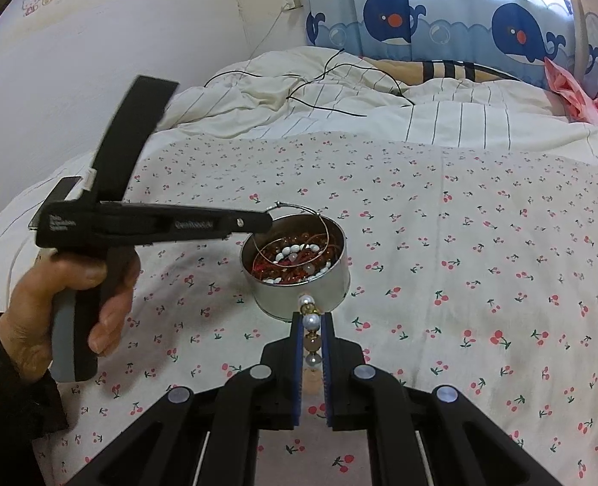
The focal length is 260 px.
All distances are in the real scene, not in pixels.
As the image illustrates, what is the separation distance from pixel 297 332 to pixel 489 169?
38.1 centimetres

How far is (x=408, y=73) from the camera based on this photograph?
0.700 metres

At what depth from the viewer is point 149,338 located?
237 mm

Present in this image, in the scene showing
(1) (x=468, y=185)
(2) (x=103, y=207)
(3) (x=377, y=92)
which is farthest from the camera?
(3) (x=377, y=92)

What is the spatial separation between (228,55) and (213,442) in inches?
46.26

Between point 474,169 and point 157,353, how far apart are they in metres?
0.470

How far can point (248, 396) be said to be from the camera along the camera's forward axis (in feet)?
0.219

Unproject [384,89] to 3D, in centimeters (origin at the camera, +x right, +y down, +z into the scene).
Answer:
(26.9, -50.5, 72.4)

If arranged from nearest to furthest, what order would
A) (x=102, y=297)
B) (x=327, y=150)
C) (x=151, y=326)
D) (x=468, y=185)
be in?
(x=102, y=297)
(x=151, y=326)
(x=468, y=185)
(x=327, y=150)

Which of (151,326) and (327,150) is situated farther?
(327,150)

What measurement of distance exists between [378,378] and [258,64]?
96.1 cm

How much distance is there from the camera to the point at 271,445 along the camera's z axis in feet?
0.476

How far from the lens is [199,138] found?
0.617m

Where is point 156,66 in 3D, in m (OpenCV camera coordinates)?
(-0.492, -0.609, 0.655)

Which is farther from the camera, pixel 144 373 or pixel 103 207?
pixel 144 373

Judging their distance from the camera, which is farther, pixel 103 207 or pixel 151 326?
pixel 151 326

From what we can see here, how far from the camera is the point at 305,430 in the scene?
0.149 metres

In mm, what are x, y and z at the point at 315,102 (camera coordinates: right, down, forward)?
(45, -417, 703)

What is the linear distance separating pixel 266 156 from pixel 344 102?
31.5 cm

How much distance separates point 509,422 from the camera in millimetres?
105

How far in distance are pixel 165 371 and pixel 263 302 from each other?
12.0 cm

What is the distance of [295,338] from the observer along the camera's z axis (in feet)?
0.335

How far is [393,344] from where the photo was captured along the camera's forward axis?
0.182 meters
